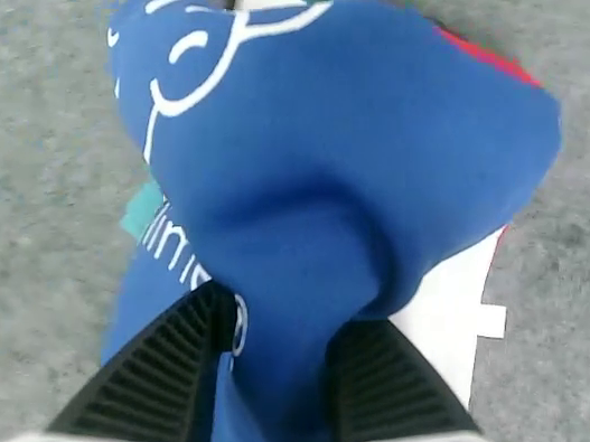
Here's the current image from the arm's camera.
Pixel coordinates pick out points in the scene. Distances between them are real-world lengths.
The point at (74, 329) from the point at (553, 248), distance? Use a full sentence.
Answer: A straight line from the point at (74, 329) to the point at (553, 248) would be 27 cm long.
What depth would a depth sensor at the camera report for the point at (58, 46)? Tell me briefly.
Answer: The point at (58, 46) sits 29 cm from the camera.
Less than 20 cm between the lens and the point at (63, 158)?
Answer: no
